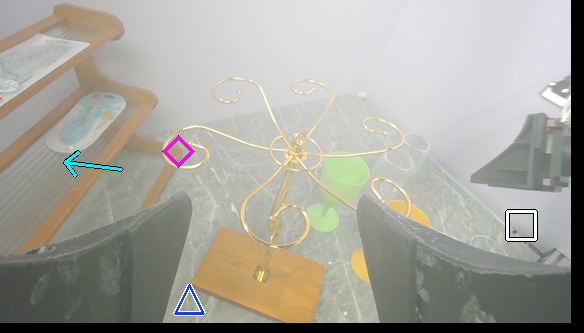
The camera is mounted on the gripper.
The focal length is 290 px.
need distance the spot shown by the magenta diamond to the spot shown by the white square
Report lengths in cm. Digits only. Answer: 88.7
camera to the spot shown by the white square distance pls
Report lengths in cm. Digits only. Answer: 75.2
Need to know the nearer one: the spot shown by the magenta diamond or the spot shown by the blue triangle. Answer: spot shown by the blue triangle
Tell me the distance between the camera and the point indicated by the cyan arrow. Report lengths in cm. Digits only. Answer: 44.2
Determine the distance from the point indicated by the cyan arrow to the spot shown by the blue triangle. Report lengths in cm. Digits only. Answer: 29.2
